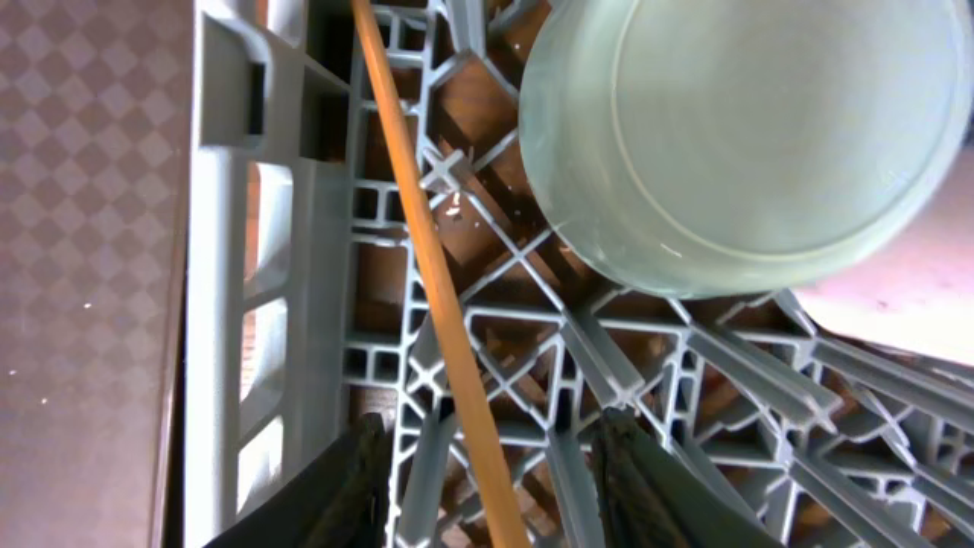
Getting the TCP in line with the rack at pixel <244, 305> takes 2.5 inches left and 0.4 inches up.
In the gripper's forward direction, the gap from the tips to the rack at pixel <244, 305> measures 1.7 inches.
